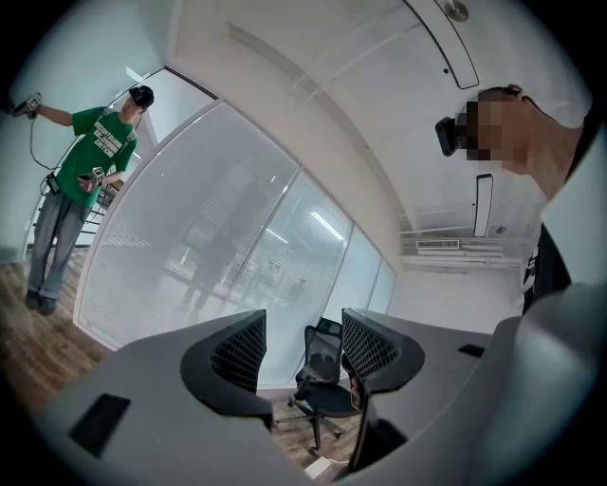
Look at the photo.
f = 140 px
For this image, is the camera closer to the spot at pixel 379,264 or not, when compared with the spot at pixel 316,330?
nope
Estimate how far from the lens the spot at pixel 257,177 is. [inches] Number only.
42.4
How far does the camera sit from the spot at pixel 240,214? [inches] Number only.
39.6
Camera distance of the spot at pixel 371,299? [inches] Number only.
82.1
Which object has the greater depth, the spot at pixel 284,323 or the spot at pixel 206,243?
spot at pixel 284,323
